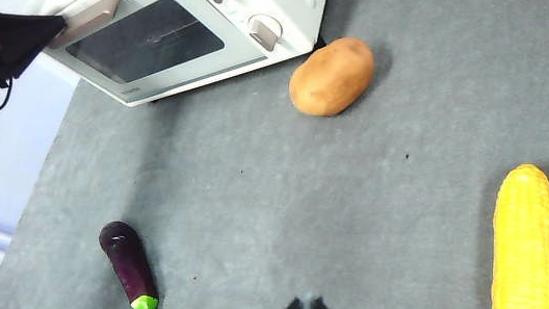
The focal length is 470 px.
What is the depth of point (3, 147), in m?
1.37
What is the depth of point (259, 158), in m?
0.55
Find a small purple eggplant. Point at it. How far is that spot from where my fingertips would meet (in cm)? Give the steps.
Where the fingertips would meet: at (310, 308), depth ≈ 13.4 cm
Small purple eggplant: at (129, 273), depth ≈ 56.2 cm
Forward = object depth - fingertip depth = 56.2 - 13.4 = 42.8 cm
Right of the fingertips ≈ -21.7 cm
Down from the fingertips ≈ 4.0 cm
Distance = √(forward² + right² + down²) = √(42.8² + (-21.7)² + 4.0²) = 48.2 cm
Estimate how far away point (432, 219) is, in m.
0.40
